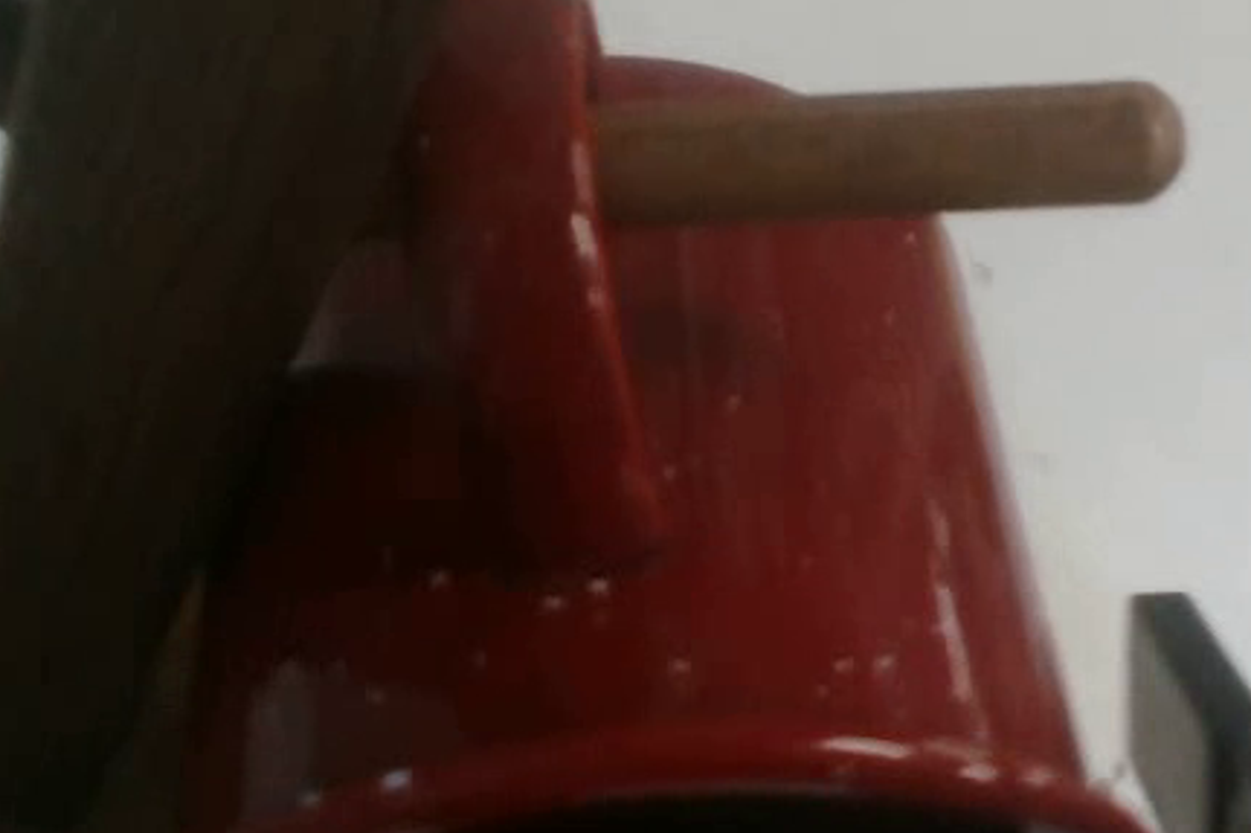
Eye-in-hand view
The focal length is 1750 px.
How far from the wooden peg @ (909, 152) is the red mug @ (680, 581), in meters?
0.036 meters.

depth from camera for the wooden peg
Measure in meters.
0.130 meters.

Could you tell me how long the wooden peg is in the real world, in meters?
0.043 meters.

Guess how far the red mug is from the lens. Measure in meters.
0.128 meters.

